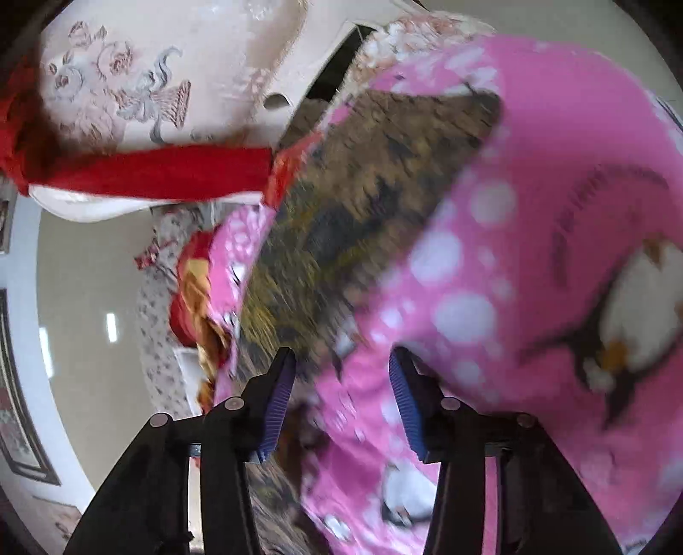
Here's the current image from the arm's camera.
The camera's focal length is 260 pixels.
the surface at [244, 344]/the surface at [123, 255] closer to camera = the surface at [244, 344]
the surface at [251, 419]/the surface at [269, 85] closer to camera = the surface at [251, 419]
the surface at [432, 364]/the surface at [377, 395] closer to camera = the surface at [432, 364]
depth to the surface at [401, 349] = 108 mm
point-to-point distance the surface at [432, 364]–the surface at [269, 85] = 287 mm
